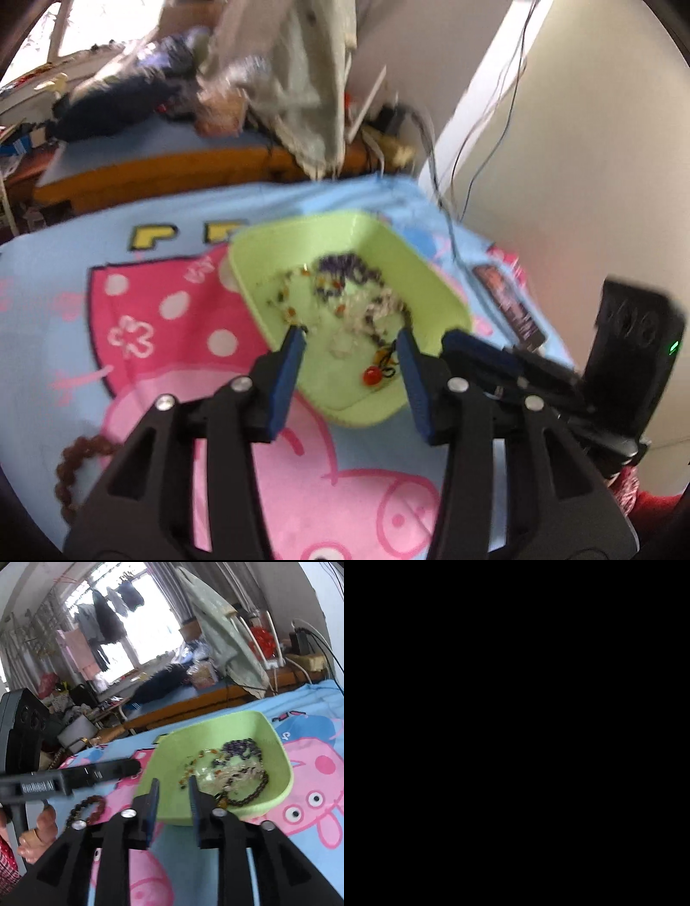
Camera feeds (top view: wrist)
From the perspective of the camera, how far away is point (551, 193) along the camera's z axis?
415 mm

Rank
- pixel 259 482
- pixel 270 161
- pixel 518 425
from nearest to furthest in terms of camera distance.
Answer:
pixel 518 425
pixel 259 482
pixel 270 161

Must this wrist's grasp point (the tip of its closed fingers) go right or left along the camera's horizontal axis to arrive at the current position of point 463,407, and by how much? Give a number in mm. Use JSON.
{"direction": "right", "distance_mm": 33}

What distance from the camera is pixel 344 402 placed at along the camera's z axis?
0.184 m

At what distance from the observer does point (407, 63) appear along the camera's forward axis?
446mm

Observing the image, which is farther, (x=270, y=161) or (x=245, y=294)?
(x=270, y=161)

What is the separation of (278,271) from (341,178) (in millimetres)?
277

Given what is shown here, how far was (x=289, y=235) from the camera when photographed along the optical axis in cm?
22.8

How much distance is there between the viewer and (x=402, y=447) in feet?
0.560

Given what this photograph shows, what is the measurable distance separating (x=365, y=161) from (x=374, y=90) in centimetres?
14.0

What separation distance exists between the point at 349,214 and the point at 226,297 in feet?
0.471

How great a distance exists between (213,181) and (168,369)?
0.277 metres

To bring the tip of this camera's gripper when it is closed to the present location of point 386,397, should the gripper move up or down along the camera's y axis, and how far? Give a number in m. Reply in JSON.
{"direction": "down", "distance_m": 0.052}

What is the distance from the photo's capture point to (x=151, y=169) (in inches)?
10.10

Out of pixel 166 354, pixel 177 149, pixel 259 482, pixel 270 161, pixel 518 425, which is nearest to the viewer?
pixel 518 425

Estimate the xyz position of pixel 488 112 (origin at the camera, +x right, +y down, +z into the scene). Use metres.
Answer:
(0.309, -0.355, 0.450)

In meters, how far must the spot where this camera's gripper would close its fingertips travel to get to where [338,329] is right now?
0.097

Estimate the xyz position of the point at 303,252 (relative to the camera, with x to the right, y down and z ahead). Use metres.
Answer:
(-0.044, -0.019, 0.251)

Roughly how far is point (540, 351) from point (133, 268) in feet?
1.675

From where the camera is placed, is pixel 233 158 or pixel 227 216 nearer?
pixel 227 216

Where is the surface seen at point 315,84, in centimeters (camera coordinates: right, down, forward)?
(-4.7, -26.7, 30.7)

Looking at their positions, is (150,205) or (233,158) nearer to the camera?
(150,205)

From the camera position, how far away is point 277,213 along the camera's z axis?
1.029ft

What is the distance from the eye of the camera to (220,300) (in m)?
0.205

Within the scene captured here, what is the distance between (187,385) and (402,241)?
0.235 meters

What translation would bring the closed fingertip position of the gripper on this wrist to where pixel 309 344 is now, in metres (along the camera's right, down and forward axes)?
(-0.032, 0.023, 0.076)

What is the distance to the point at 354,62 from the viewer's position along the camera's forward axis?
558mm
